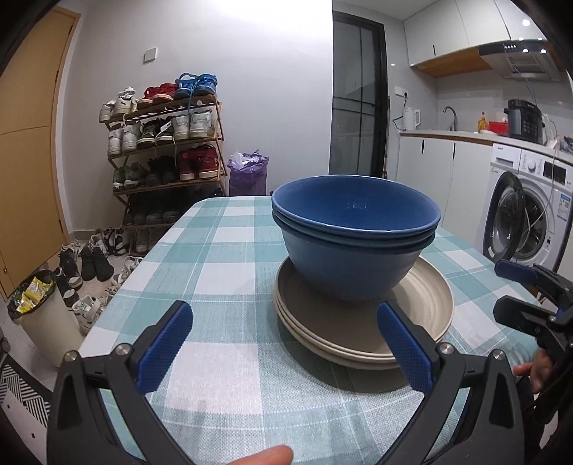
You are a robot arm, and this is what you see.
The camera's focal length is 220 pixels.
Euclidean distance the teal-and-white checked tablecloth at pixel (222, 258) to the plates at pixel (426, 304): 28.9 centimeters
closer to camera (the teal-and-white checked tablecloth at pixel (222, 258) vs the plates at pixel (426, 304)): the plates
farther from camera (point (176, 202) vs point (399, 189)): point (176, 202)
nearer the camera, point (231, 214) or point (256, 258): point (256, 258)
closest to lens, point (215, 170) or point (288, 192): point (288, 192)
